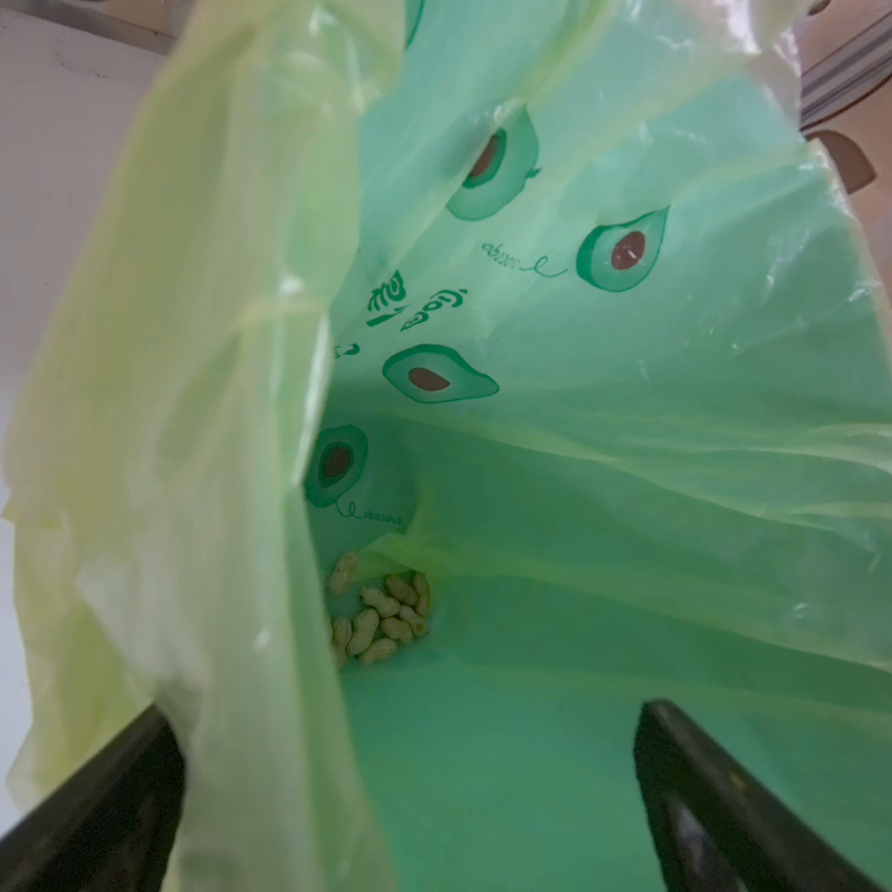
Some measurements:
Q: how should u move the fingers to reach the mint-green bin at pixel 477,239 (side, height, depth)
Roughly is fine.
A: right 0.02 m, up 0.07 m, forward 0.11 m
